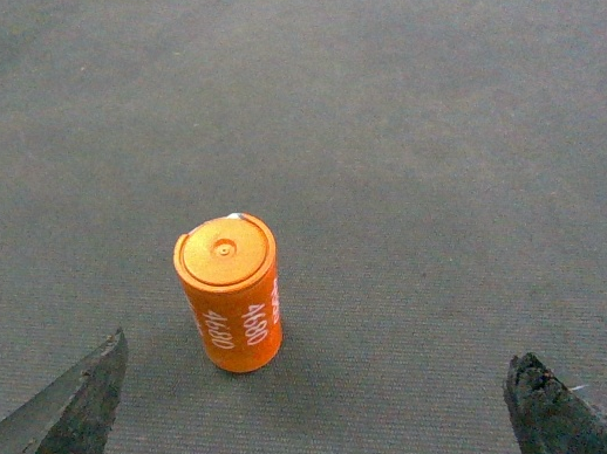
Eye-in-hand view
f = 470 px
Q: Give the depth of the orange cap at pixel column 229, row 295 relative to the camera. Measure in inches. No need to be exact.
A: I'd say 8 in.
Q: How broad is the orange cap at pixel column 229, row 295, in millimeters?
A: Around 41 mm across.
